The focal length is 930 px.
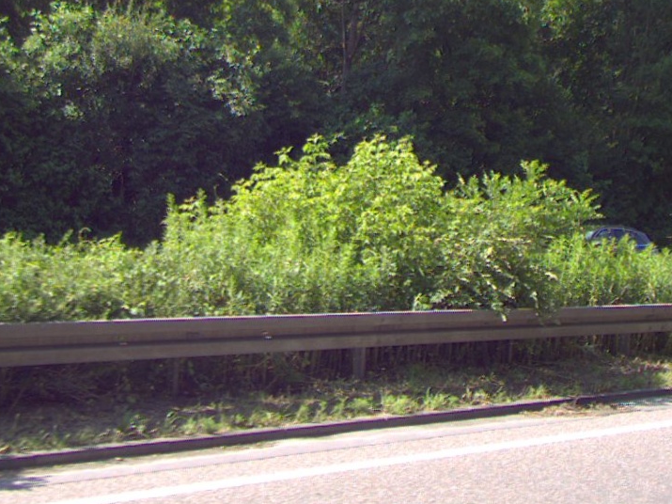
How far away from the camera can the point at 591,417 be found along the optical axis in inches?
323

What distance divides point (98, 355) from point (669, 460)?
4.11 metres

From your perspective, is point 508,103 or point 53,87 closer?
point 53,87

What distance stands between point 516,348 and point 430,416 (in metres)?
2.65

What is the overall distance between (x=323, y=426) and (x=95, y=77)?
18.5 m

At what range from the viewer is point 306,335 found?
7993mm

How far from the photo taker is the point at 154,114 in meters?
25.0

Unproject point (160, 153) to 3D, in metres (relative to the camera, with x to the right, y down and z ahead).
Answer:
(-4.90, -2.63, 25.19)

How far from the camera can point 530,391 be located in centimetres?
907

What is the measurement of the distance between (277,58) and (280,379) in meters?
22.4

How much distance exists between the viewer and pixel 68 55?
24.5 metres

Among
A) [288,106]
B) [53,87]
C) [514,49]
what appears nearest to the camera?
[53,87]

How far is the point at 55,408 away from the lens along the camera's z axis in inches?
258

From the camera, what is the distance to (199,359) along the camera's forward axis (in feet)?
27.3

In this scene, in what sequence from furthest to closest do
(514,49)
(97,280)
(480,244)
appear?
(514,49) > (480,244) > (97,280)

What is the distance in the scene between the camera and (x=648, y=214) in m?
41.6

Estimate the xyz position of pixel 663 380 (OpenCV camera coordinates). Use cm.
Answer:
(335, 129, 1031)

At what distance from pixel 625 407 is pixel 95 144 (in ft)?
59.9

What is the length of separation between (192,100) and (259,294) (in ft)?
59.2

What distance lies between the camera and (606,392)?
9.63 m

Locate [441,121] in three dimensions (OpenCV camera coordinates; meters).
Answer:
(3.47, -4.27, 32.42)

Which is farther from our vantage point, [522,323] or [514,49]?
[514,49]

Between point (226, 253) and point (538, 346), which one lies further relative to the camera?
point (538, 346)
